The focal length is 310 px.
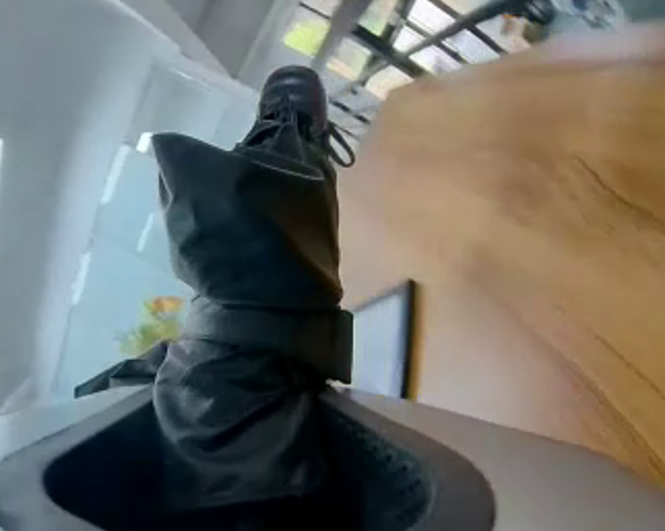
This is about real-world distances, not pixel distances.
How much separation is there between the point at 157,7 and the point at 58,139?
6.228 ft

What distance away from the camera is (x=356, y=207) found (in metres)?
0.691

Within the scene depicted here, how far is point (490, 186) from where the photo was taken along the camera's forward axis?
0.345 metres

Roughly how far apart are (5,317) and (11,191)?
1.965 metres

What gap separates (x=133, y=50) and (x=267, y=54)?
3.192 metres

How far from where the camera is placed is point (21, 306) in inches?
112.75

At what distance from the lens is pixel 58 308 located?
301.5cm

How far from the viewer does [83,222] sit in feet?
8.786

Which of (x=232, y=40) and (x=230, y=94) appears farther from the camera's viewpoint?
(x=232, y=40)

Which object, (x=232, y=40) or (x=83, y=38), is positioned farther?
(x=232, y=40)

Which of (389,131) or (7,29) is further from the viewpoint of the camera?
(7,29)

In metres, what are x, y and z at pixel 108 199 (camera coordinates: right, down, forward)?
(-2.325, -0.672, 2.675)

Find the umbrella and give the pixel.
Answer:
[248,261]

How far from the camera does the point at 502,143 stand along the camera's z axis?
0.347m

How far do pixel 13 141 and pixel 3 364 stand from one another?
3.522m

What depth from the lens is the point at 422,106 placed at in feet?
1.910

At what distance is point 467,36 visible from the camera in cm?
525.4

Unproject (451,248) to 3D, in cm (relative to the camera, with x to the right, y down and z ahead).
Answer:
(13.8, -1.7, 36.8)
